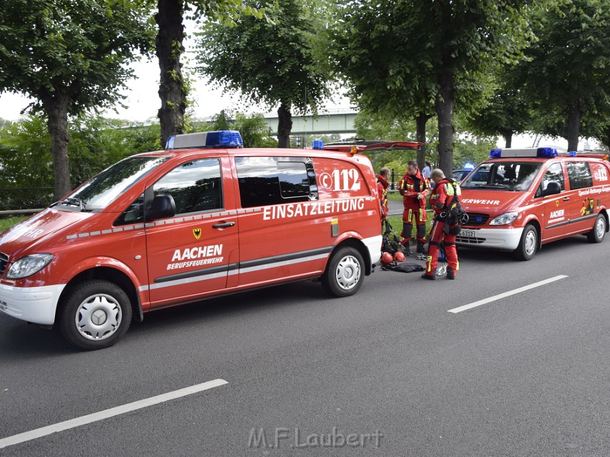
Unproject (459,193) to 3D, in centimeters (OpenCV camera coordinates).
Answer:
(237, -53, 839)

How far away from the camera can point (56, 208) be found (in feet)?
19.2

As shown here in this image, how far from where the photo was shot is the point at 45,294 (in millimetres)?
4948

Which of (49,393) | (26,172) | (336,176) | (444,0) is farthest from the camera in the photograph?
(26,172)

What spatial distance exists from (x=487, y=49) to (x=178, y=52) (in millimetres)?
7972

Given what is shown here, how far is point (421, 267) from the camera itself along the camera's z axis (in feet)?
30.1

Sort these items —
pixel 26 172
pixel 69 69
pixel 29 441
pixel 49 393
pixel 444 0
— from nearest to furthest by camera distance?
pixel 29 441, pixel 49 393, pixel 444 0, pixel 69 69, pixel 26 172

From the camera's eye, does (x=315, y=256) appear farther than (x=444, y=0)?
No

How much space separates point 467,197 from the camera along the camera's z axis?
10594 mm

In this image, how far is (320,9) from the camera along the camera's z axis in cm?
1874

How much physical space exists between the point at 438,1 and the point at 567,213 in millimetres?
5924

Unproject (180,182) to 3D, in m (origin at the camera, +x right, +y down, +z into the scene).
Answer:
(-1.30, -0.48, 5.78)

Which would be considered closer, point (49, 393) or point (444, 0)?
point (49, 393)

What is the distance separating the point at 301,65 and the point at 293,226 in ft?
52.9

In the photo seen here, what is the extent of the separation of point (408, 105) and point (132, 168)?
10840mm

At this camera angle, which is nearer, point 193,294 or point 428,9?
point 193,294

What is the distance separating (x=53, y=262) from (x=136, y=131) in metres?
16.5

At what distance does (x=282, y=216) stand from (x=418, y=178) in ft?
15.7

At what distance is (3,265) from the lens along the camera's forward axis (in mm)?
5223

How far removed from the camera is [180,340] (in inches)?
219

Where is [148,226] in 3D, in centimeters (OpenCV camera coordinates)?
(-155, -2, 548)

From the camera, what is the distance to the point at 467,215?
32.4ft

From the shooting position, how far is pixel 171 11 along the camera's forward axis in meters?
9.52
